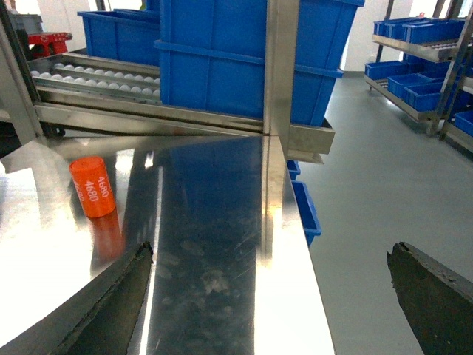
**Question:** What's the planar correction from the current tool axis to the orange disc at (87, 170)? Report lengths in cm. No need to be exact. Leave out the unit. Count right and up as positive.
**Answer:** (-23, -12)

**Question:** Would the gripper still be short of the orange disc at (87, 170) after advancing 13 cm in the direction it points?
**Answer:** Yes

